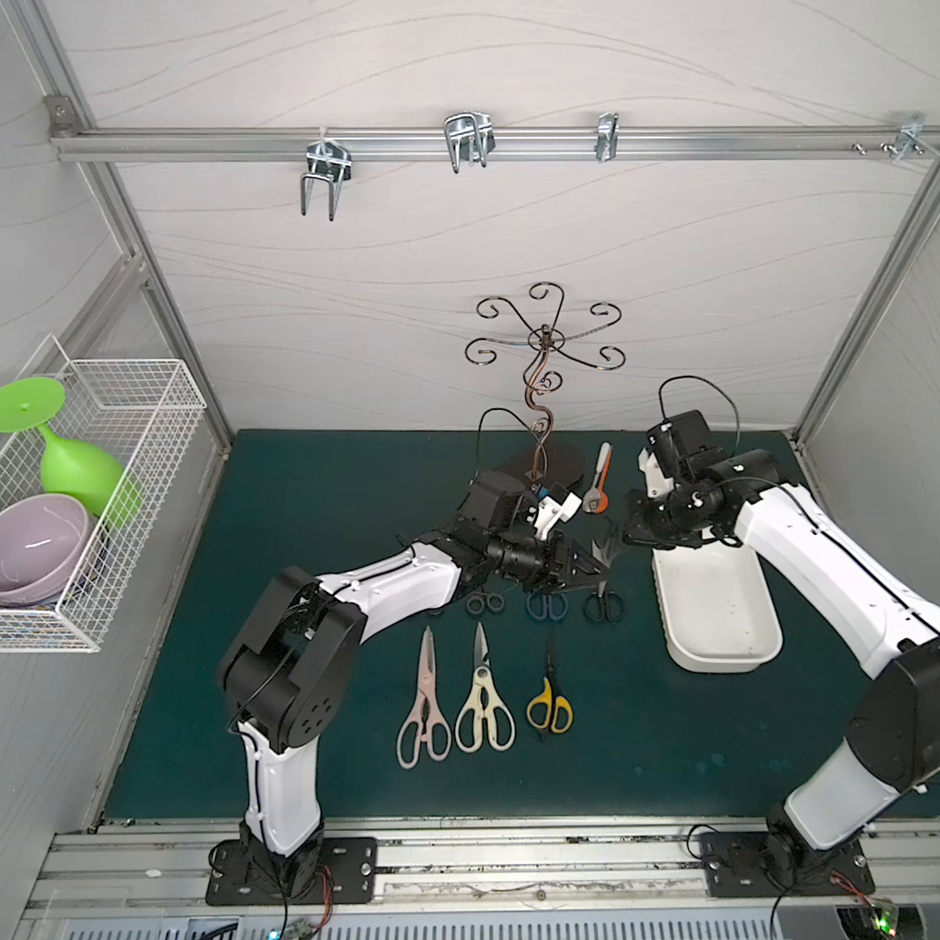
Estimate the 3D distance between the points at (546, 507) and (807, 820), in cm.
45.8
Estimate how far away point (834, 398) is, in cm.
117.1
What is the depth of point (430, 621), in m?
0.991
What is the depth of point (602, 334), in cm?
92.3
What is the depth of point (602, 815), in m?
0.792
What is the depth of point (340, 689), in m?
0.522
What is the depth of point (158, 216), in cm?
91.4
